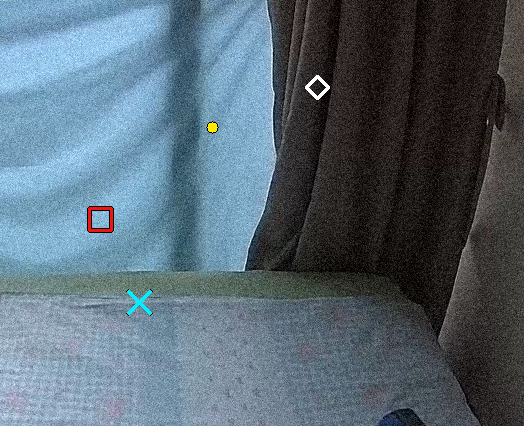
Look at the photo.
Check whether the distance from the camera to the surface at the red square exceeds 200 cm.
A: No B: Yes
A
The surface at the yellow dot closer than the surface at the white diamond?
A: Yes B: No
B
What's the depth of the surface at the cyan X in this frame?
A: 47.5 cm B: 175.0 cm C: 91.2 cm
C
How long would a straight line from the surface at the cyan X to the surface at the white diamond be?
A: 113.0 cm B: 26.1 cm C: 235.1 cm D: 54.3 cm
D
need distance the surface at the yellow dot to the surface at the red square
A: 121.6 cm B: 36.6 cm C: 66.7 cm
B
